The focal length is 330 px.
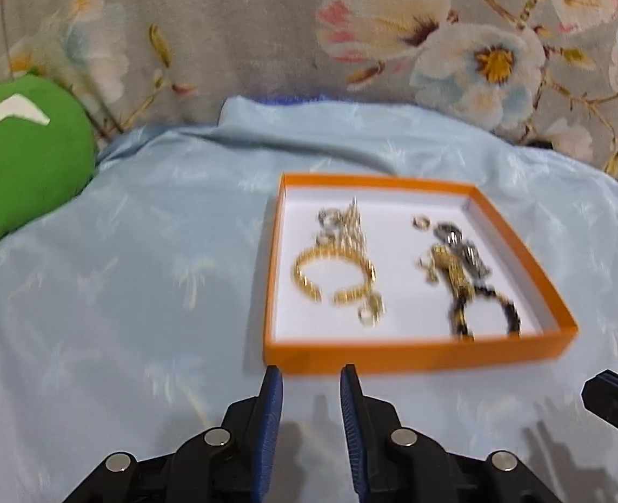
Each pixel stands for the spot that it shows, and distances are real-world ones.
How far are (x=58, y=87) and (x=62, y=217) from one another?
10.63 inches

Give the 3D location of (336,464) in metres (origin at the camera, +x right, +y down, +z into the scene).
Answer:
(0.013, 0.100, 0.135)

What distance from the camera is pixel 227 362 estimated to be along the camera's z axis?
0.181 m

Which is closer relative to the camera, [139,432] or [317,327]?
[139,432]

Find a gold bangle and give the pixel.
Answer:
(332, 277)

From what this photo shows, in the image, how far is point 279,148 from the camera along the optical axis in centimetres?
40.1

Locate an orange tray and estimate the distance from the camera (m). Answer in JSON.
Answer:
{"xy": [413, 355], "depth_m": 0.165}

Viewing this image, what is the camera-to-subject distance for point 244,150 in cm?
39.9

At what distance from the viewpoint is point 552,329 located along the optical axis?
19.2cm

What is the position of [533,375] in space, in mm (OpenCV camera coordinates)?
(150, 78, 172)

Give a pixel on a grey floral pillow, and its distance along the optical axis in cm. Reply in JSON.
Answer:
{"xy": [365, 17], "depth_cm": 35.5}

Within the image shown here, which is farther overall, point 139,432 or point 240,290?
point 240,290

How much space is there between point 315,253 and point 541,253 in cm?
22.9

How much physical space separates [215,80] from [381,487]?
49.1cm

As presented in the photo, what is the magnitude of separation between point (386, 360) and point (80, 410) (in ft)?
0.590

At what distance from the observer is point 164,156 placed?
40.2cm

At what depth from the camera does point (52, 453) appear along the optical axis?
11.6 cm

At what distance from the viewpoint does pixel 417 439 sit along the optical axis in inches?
2.73

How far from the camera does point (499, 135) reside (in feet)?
1.552

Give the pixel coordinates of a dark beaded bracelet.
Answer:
(489, 312)

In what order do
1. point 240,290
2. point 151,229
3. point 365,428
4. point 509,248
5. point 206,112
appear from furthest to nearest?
point 206,112 > point 151,229 > point 509,248 > point 240,290 > point 365,428
